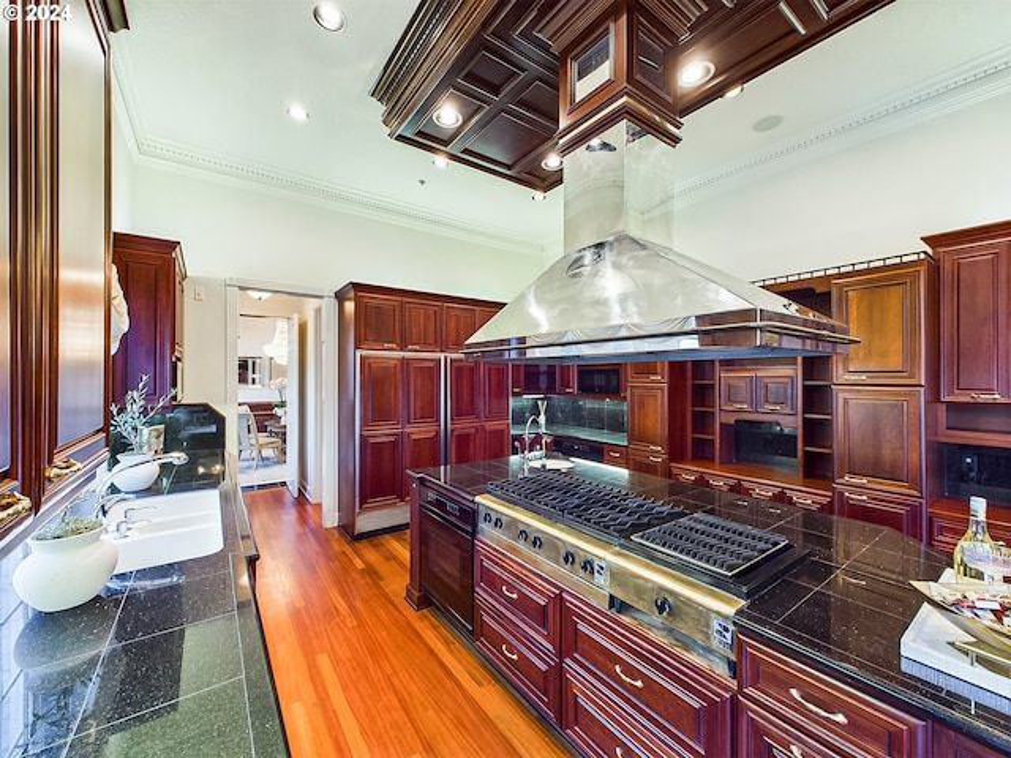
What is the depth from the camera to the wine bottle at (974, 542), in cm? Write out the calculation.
Edge pixels: (985, 498), (961, 577)
Real size across the view ≈ 22.1 cm
Apparent size = sqrt((985 - 961)^2 + (577 - 498)^2) = 83 px
Focal length ≈ 420 px
Depth = focal length * real size / apparent size = 420 * 22.1 / 83 = 111.8 cm
